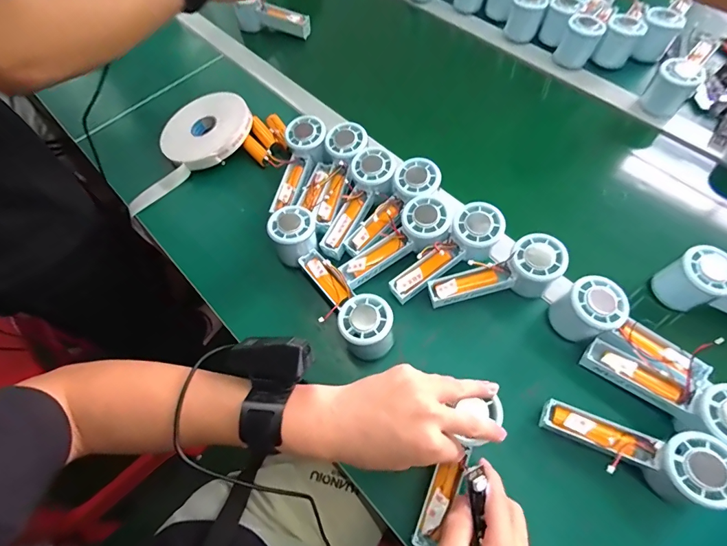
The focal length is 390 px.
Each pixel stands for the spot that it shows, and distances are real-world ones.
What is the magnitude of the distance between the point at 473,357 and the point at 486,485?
132mm

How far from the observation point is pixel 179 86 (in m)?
0.705

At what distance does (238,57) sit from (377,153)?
1.586 feet

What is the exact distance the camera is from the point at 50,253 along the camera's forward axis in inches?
21.57

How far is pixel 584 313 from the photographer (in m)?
0.395

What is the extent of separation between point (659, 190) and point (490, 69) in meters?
0.480

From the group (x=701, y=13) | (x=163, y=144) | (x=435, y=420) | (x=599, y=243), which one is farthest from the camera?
(x=599, y=243)

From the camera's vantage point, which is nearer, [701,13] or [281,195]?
[281,195]

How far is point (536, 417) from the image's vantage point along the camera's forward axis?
0.415 metres

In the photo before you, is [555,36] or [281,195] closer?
[281,195]

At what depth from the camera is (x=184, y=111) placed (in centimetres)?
62.4

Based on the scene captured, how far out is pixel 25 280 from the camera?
56.0 cm

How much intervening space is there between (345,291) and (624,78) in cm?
61.2

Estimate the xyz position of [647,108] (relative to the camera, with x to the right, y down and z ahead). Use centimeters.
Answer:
(42.6, -24.7, 58.4)

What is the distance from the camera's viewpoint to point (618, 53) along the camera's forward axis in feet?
2.037

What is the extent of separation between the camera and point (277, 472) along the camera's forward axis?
45.6 centimetres

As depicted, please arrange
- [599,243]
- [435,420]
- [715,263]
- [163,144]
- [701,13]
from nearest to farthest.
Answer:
[435,420] < [715,263] < [163,144] < [701,13] < [599,243]

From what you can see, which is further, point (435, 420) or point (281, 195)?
point (281, 195)

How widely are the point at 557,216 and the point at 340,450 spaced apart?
0.929 m

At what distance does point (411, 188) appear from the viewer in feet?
1.585

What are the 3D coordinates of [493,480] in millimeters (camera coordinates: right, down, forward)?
(113, 181, 340)

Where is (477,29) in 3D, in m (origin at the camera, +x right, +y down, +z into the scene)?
(0.214, -0.456, 0.730)

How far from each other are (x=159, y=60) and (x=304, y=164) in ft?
1.608
